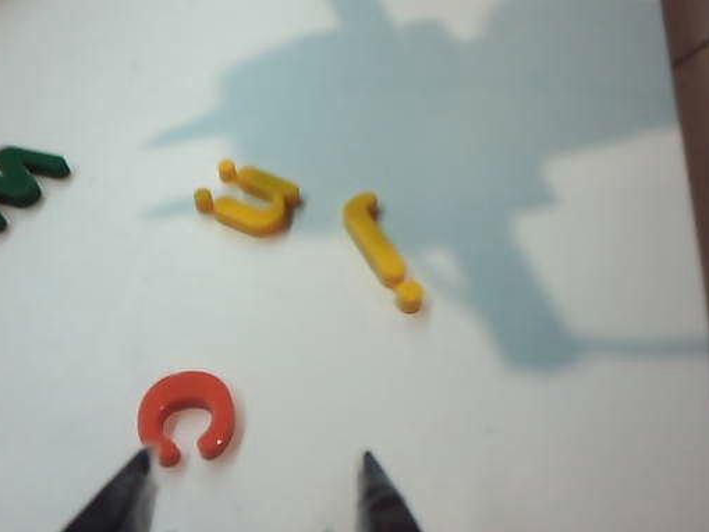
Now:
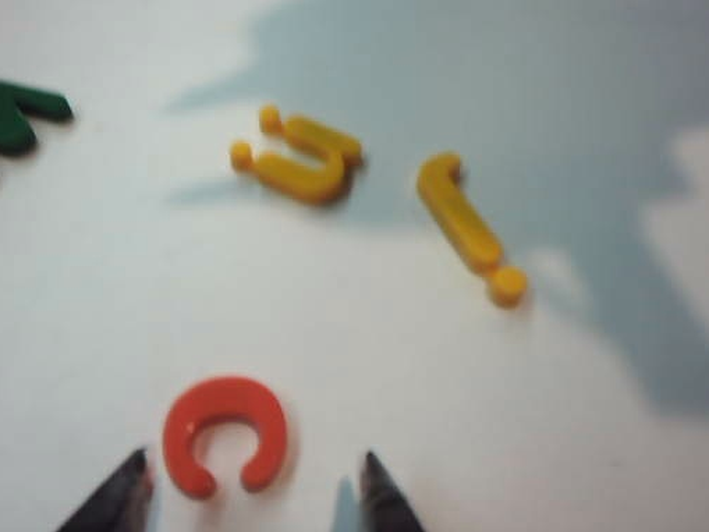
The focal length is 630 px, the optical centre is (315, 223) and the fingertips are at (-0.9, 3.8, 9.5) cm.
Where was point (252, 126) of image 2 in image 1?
[213, 175]
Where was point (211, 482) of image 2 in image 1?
[176, 452]
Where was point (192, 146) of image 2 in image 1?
[165, 193]
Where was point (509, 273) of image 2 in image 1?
[411, 286]
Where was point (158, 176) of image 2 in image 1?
[137, 217]
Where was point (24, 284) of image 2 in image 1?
[31, 306]
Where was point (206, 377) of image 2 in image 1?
[173, 372]
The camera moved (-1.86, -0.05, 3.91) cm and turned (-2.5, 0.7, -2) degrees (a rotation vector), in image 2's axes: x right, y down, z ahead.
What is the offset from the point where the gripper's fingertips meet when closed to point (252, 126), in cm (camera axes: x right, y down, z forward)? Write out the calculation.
In image 1: (213, 175)
Lens distortion: small
Corrected for the turn = (213, 175) rotated by (2.5, -0.7, 2) degrees = (207, 143)
Parallax in x = 207 - 252 = -45 px
Pixels from centre = 207 - 315 = -108 px
Depth = (focal length · move right - pixels from centre · move ahead) / parallax = (630 · (-1.86) - (-108) · 3.91) / (-45) = (-1171.8 - (-422.28)) / (-45) = -749.52 / (-45) = 16.7 cm
Right of the camera = (x - centre x) · depth / focal length = (252 - 315) · 16.7 / 630 = -1.7 cm
Down from the camera = (y - centre y) · depth / focal length = (126 - 223) · 16.7 / 630 = -2.6 cm
Offset = (right, down, depth) - fingertips = (-1.7, -2.6, 16.7) - (-0.9, 3.8, 9.5) = (-0.8, -6.4, 7.2) cm
Between the fingers? no
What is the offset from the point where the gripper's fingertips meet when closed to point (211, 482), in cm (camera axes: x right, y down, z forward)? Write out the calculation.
In image 1: (176, 452)
Lens distortion: small
Corrected for the turn = (176, 452) rotated by (2.5, -0.7, 2) degrees = (163, 417)
Parallax in y = 417 - 482 = -65 px
Pixels from centre = 417 - 223 = 194 px
Depth = (focal length · move down - pixels from centre · move ahead) / parallax = (630 · (-0.05) - 194 · 3.91) / (-65) = (-31.5 - 758.54) / (-65) = -790.04 / (-65) = 12.2 cm
Right of the camera = (x - centre x) · depth / focal length = (211 - 315) · 12.2 / 630 = -2.0 cm
Down from the camera = (y - centre y) · depth / focal length = (482 - 223) · 12.2 / 630 = 5.0 cm
Offset = (right, down, depth) - fingertips = (-2.0, 5.0, 12.2) - (-0.9, 3.8, 9.5) = (-1.1, 1.2, 2.7) cm
Between the fingers? no
